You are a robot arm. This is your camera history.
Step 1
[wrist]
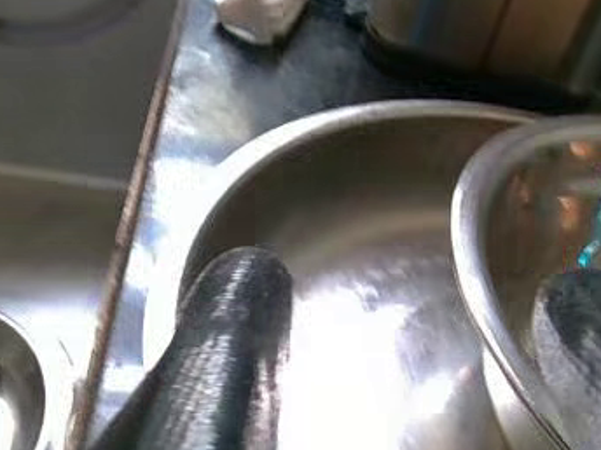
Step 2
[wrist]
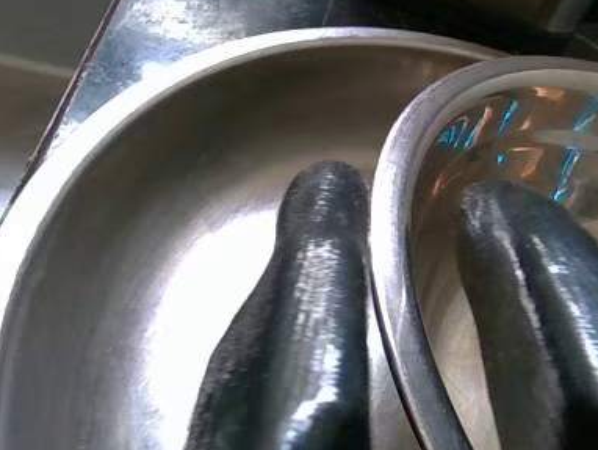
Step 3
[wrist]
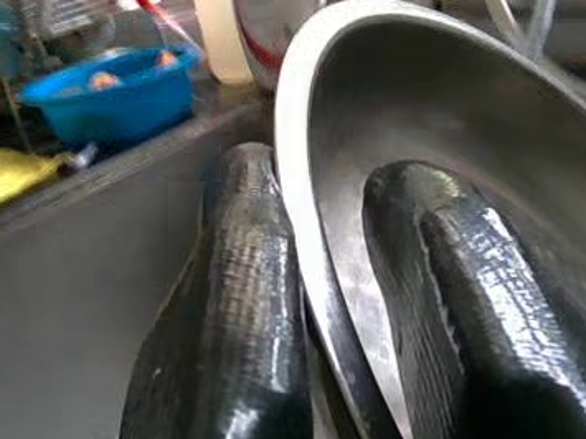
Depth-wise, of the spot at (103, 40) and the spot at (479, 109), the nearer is the spot at (479, 109).
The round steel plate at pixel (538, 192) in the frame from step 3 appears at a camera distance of 8.4 inches.
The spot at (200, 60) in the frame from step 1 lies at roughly 10.6 inches from the camera.
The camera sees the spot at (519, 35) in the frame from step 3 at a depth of 17.4 inches.
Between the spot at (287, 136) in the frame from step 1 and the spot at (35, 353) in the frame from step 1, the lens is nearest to the spot at (287, 136) in the frame from step 1.
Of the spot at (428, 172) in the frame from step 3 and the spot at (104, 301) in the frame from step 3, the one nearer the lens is the spot at (428, 172) in the frame from step 3.
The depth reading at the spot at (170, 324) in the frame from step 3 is 2.6 inches.
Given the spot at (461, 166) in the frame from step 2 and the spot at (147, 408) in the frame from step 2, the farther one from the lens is the spot at (461, 166) in the frame from step 2.
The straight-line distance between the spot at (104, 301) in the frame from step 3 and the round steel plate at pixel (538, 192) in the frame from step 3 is 16.0 inches.
